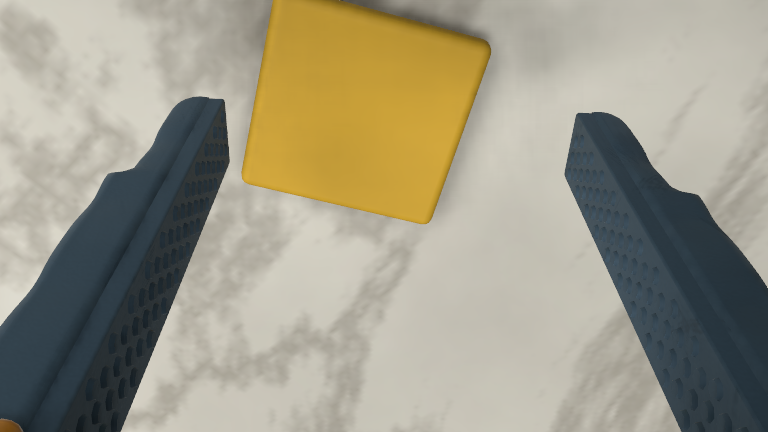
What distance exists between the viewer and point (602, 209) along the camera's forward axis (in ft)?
0.467

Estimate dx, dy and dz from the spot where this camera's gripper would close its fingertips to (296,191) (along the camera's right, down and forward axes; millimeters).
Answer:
(-30, 11, 44)

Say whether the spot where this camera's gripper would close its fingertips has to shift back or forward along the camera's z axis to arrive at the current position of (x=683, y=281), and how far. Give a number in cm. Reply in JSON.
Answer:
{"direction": "back", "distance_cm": 5.9}

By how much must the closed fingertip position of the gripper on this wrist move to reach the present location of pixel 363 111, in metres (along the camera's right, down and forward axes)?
(-0.009, -0.011, 0.030)

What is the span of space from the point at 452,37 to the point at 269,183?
68 mm

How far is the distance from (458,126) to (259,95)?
0.185ft

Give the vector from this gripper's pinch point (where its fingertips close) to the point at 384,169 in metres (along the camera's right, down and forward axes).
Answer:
(-0.004, 0.005, 0.040)

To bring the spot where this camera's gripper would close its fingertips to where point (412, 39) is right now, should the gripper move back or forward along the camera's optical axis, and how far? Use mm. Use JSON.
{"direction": "forward", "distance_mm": 19}

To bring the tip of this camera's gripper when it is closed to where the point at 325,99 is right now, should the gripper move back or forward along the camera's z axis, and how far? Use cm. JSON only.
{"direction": "forward", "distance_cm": 2.8}

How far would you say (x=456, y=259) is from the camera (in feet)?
0.767

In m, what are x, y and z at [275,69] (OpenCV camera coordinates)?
(-0.029, -0.040, 0.191)

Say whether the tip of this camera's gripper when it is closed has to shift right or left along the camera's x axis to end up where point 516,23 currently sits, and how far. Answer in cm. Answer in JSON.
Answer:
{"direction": "right", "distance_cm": 3.2}

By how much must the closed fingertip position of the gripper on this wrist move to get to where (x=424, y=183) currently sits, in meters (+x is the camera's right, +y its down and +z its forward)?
(0.008, 0.009, 0.042)

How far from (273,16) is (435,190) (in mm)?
68

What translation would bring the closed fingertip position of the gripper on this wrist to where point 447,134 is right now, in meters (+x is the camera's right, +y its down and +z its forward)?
(0.014, -0.005, 0.034)

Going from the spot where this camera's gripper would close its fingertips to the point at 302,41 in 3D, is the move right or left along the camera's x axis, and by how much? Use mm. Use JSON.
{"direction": "left", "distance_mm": 25}

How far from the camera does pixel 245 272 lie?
9.33 inches

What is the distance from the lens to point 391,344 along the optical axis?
0.254m

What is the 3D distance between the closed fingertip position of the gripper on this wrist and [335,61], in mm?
36

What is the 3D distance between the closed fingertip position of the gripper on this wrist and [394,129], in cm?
3.3
